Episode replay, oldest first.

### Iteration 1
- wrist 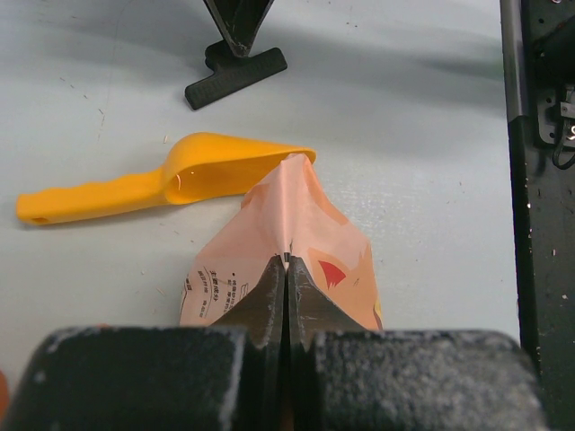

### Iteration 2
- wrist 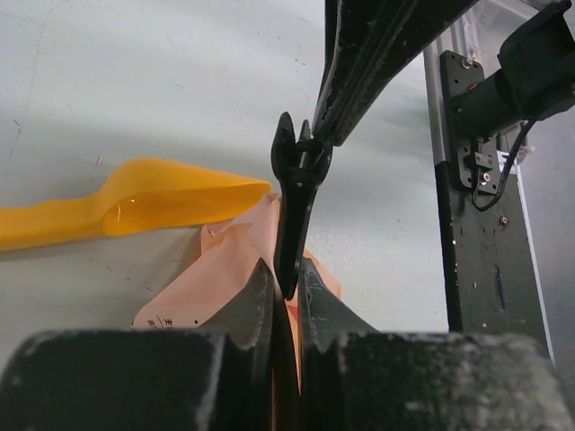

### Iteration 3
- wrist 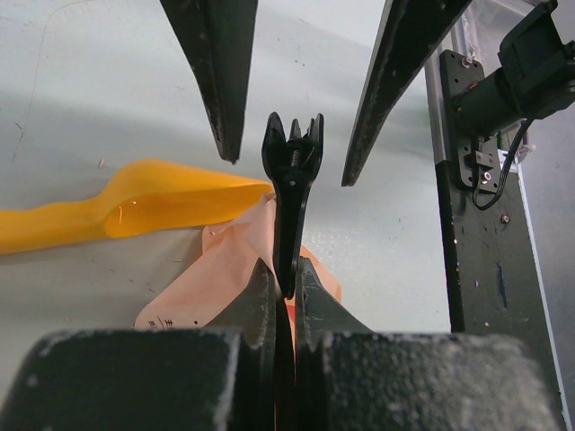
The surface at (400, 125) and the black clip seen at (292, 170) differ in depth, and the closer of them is the black clip seen at (292, 170).
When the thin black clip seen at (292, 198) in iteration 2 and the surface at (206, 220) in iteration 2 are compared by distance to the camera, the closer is the thin black clip seen at (292, 198) in iteration 2.
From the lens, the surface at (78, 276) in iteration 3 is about 24.5 centimeters away.
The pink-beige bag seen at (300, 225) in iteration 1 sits 16.0 centimeters from the camera.
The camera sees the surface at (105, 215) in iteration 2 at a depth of 22.3 centimeters.
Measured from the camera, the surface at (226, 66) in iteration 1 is 32.2 centimeters away.
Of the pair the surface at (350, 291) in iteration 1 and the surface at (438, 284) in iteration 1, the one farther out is the surface at (438, 284) in iteration 1.
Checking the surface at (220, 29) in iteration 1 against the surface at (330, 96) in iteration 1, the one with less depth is the surface at (220, 29) in iteration 1.
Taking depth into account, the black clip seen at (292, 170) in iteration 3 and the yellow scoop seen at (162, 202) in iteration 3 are 13.7 centimeters apart.
